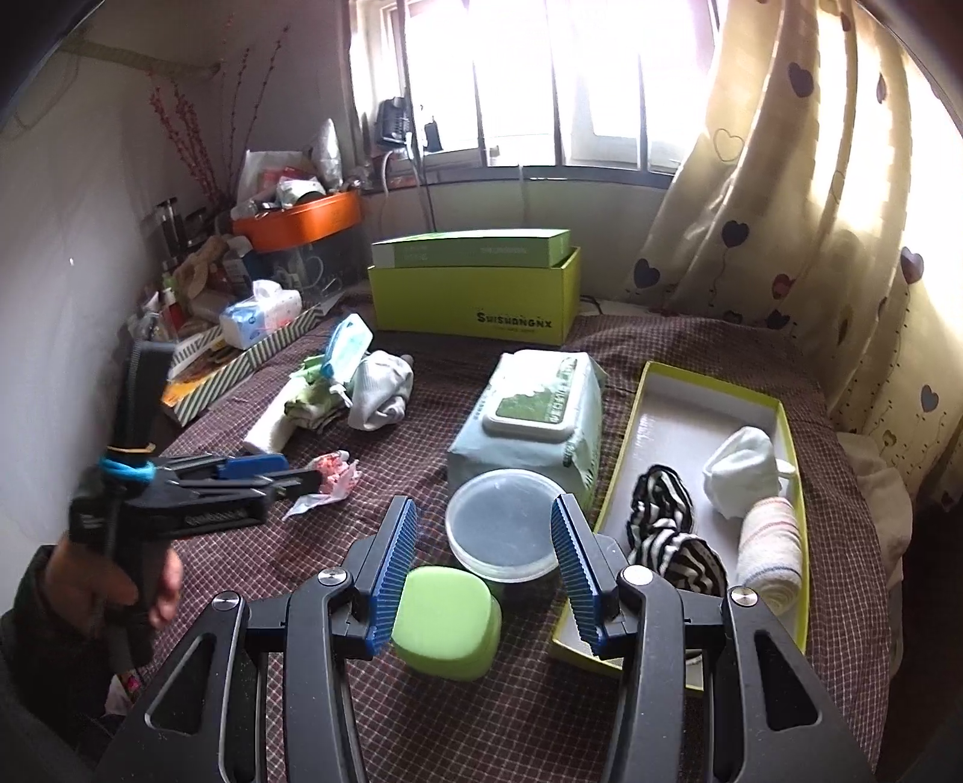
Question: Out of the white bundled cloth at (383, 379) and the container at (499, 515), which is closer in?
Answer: container

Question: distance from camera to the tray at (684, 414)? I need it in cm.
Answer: 32.0

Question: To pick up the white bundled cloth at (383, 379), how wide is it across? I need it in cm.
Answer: 5.5

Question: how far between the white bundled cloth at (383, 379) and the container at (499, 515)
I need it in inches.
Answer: 7.8

